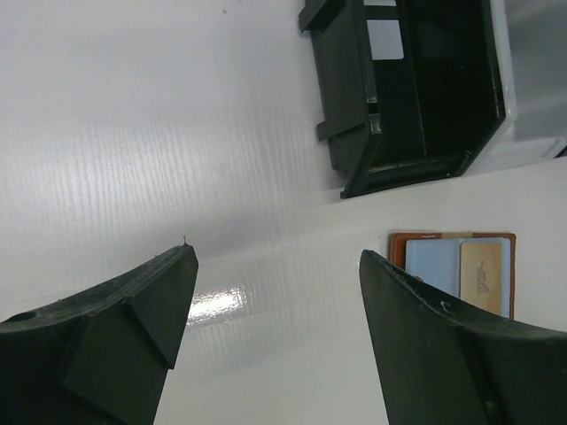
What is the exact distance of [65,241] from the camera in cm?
23.1

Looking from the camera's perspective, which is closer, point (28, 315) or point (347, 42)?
point (28, 315)

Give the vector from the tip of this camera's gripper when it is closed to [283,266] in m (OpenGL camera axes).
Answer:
(0.001, -0.024, -0.132)

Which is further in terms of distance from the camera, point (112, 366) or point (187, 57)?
point (187, 57)

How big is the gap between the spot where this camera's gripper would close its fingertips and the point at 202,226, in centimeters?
12.6

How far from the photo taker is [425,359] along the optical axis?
0.077 metres

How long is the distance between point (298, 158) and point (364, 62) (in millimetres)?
94

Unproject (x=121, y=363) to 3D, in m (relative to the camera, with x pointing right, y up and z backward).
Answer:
(-0.041, -0.036, -0.085)

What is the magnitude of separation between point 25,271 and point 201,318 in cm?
12.0

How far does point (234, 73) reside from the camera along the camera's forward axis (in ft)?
0.874

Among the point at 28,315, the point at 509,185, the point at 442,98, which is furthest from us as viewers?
the point at 509,185

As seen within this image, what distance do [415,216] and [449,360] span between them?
27.5 cm

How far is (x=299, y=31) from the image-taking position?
0.929 feet

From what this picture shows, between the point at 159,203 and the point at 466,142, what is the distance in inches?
9.63

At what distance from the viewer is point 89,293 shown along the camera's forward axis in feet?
0.301

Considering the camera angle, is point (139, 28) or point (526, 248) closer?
point (139, 28)

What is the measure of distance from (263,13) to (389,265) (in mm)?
242

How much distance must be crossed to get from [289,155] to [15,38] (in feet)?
0.647

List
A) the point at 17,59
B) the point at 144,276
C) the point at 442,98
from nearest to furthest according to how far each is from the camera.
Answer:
the point at 144,276 → the point at 17,59 → the point at 442,98

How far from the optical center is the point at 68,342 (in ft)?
0.211

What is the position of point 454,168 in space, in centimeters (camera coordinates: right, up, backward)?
(14.1, 4.0, -29.0)

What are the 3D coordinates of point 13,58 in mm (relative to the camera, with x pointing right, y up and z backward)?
(-175, 101, -220)

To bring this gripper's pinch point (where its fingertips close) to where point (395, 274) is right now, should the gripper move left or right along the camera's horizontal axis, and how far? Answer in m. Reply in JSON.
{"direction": "right", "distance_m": 0.039}

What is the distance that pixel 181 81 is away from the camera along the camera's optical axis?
10.00 inches

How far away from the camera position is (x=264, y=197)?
276 mm

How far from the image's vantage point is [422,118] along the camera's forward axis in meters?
0.317

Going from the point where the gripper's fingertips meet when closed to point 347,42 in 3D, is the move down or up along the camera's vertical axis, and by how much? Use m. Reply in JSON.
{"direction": "up", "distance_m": 0.130}
